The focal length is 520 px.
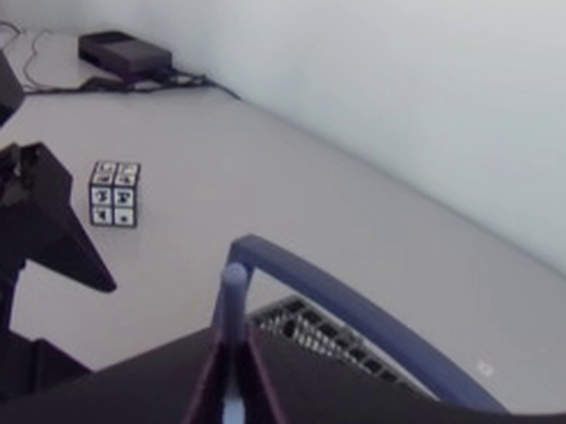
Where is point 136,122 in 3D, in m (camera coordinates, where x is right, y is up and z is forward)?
(-0.261, 0.160, 0.897)

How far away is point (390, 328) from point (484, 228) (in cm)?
59.3

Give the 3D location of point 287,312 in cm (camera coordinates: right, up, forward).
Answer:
(0.4, -7.6, 38.9)

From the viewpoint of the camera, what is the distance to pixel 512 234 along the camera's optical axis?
2.452 feet

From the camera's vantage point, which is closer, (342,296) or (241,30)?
(342,296)

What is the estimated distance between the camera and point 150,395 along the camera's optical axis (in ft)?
0.197

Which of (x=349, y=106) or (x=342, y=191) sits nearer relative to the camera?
(x=342, y=191)

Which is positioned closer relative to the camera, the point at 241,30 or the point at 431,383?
the point at 431,383

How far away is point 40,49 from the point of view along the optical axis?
1.211 metres

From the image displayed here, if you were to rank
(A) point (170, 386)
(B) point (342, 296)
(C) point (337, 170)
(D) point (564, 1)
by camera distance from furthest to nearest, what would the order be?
(C) point (337, 170)
(D) point (564, 1)
(B) point (342, 296)
(A) point (170, 386)

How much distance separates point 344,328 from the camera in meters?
0.379

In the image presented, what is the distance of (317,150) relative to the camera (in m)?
0.904

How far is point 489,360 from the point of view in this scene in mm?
532

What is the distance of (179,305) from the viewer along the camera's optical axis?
0.538m

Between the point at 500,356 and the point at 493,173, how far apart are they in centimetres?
30.6

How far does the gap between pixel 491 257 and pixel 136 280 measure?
482 mm

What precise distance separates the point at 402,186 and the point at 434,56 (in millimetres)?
219

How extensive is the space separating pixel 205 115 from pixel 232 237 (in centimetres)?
38.2

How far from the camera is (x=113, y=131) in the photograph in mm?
855

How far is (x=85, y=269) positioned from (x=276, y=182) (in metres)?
0.489

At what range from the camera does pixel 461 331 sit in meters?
0.568

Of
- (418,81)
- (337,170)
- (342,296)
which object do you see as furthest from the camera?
(337,170)

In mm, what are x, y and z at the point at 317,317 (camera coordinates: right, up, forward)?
(27, -80, 389)
